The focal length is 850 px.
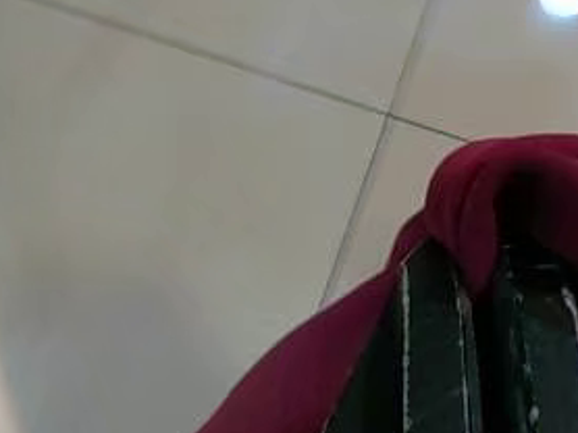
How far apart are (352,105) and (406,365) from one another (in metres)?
0.952

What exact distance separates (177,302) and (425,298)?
0.798m

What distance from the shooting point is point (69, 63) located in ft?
3.308

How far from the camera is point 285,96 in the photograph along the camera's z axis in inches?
39.79

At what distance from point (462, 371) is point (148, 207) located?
0.859m

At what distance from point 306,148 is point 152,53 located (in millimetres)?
224

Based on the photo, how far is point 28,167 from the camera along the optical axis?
93.4 cm

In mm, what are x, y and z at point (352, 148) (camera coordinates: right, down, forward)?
(75, -80, 978)

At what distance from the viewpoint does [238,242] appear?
0.904 m

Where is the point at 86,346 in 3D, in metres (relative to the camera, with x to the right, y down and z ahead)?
(-0.188, 0.121, 0.843)

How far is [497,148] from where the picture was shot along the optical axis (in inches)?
3.60

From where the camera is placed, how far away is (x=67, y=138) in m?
0.955

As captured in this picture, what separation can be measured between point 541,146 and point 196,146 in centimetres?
88.4

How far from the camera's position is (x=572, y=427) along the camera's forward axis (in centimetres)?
6.8

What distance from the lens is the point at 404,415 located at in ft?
0.234

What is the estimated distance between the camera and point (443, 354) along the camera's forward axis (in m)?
0.076

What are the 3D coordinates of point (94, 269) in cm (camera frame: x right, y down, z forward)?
(-19.0, 5.0, 88.1)
